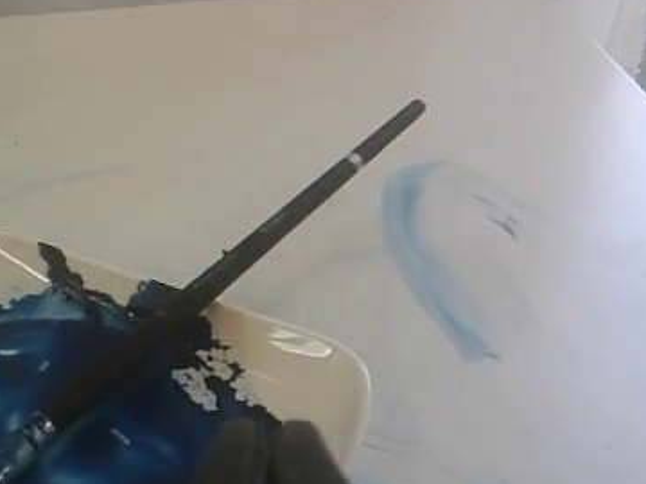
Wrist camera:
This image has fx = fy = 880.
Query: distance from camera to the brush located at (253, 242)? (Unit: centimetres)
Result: roughly 42.7 cm
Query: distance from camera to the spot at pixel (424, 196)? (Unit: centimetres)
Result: roughly 46.9 cm
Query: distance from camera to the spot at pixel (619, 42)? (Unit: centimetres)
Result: roughly 85.9 cm
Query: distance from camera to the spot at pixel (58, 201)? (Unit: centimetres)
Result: roughly 46.9 cm
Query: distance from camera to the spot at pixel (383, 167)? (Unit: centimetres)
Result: roughly 49.4 cm
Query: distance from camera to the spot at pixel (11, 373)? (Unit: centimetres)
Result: roughly 35.4 cm
